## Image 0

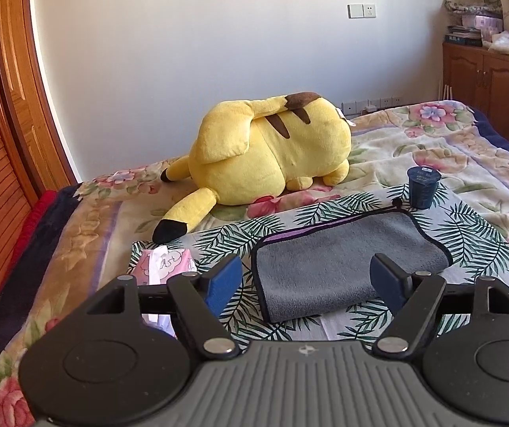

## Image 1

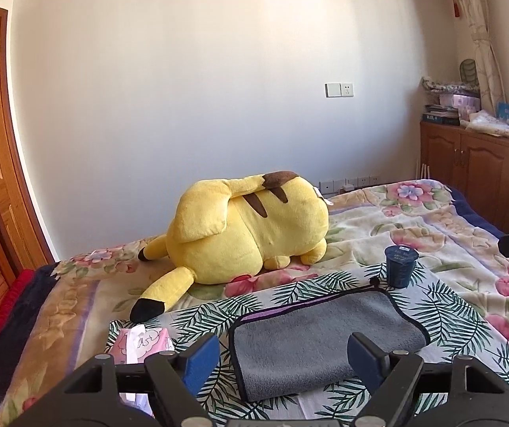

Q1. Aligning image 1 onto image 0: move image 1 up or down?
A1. up

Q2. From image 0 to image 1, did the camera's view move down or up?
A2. up

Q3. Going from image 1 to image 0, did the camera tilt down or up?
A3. down

